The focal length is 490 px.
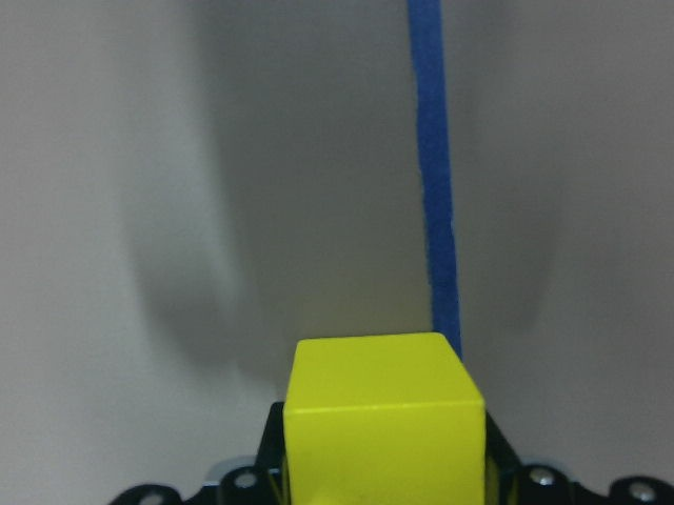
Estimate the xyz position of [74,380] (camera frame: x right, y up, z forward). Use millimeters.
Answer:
(-92, -44, 168)

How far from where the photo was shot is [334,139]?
15.5 centimetres

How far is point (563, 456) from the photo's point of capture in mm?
179

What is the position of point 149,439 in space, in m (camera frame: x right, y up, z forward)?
(-0.068, -0.066, 0.173)

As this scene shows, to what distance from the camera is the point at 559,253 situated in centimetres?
16.4

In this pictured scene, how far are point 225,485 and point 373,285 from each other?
0.079m

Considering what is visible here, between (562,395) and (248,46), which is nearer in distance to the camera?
(248,46)

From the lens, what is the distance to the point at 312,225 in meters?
0.160

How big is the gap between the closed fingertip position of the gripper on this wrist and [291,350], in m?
0.039

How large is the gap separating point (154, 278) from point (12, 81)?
0.243 feet

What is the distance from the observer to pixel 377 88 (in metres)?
0.153

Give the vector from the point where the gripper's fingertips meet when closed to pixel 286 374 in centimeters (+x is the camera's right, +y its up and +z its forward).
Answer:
(-3.1, 1.6, 1.0)

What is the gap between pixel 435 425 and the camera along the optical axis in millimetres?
122

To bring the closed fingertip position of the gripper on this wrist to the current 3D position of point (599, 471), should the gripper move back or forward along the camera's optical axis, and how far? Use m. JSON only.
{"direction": "forward", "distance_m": 0.020}

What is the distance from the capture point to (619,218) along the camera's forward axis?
162 mm

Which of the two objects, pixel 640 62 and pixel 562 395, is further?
pixel 562 395

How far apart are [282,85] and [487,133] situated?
6.6 centimetres

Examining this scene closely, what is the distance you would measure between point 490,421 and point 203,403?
0.096 meters

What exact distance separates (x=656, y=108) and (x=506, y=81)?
0.050 meters

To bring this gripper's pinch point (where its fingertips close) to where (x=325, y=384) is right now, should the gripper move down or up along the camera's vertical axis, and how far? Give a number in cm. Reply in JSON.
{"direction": "up", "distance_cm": 2.2}

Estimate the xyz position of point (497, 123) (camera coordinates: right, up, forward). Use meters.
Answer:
(0.050, 0.042, 0.156)

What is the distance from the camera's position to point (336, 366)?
0.476ft

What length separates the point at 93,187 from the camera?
15.6 cm

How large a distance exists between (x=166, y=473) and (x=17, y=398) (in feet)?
0.191
